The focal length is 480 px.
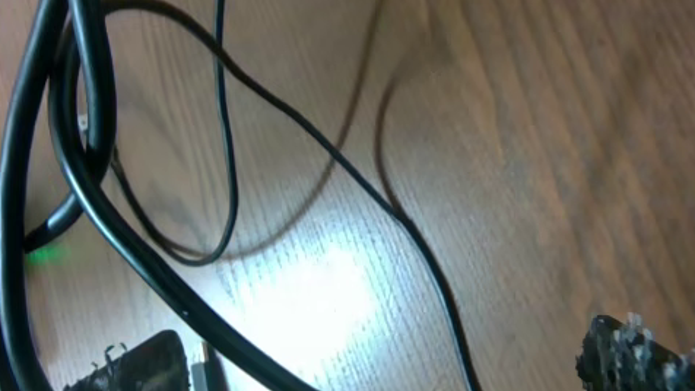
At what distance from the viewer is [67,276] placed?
14.41 inches

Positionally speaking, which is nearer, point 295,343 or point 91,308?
point 295,343

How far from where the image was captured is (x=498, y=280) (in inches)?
9.39

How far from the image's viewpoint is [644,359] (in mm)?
75

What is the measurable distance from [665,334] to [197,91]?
0.999ft

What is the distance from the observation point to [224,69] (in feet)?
1.04

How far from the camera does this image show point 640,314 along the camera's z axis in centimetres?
21.2

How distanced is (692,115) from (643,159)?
0.03m

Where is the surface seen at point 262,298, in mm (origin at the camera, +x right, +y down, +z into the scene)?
(-52, 64, 295)

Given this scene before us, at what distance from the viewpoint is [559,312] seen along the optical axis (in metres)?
0.23

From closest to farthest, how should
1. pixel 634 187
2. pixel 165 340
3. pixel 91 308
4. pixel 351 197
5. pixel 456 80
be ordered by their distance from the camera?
pixel 165 340, pixel 634 187, pixel 456 80, pixel 351 197, pixel 91 308

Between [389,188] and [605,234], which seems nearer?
[605,234]

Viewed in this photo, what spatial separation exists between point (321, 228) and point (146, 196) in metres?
0.14

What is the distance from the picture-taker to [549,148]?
233mm

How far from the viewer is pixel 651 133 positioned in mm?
215

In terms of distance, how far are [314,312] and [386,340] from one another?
4.6 cm

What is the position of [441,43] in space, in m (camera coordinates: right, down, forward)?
(0.052, -0.084, 0.259)

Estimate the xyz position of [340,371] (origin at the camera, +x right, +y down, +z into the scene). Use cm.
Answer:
(-0.3, 10.1, 27.1)

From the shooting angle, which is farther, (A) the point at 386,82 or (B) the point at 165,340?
(A) the point at 386,82

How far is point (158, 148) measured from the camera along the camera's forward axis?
33.7 centimetres

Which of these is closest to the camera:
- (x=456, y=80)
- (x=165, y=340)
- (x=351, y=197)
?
(x=165, y=340)

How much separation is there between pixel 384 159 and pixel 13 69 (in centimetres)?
34.2

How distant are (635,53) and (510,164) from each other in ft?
0.26
